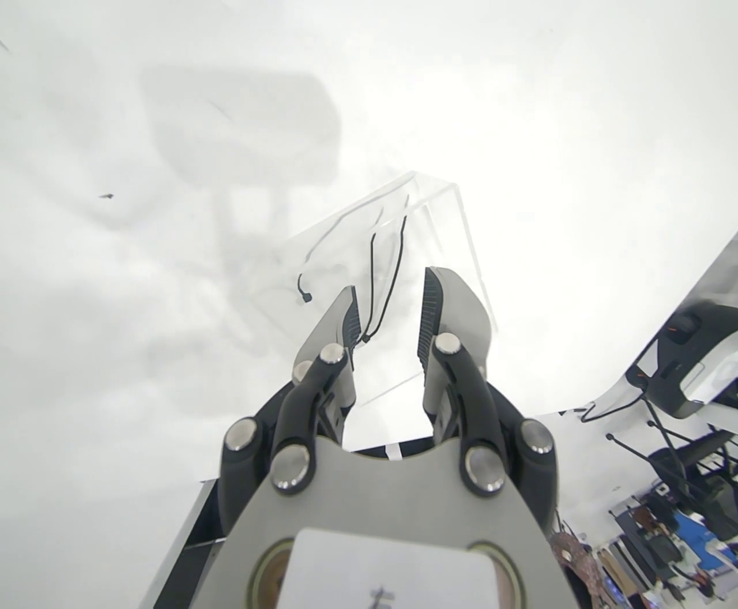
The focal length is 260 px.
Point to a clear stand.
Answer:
(455,230)

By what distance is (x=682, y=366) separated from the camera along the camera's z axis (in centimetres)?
148.1

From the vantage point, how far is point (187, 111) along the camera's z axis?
0.338ft

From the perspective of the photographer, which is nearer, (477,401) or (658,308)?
(477,401)

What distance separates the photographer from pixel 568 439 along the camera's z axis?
211.6 centimetres

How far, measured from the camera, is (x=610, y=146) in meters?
0.16

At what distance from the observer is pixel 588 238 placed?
0.19m

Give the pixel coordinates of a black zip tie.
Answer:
(372, 277)

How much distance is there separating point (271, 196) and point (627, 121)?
20.6 centimetres

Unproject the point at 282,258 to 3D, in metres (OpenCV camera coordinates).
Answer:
(-0.061, -0.014, 0.143)

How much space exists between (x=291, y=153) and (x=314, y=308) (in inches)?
3.50

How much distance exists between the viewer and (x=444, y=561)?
4.6 centimetres

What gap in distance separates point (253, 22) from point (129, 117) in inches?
2.37

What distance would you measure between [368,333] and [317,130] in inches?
4.98

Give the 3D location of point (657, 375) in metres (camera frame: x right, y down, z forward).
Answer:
(1.664, 0.571, 1.610)

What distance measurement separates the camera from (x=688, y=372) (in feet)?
4.78

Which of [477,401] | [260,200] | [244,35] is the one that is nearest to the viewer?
[477,401]

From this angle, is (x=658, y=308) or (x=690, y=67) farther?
(x=658, y=308)

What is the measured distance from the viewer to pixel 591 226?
185mm
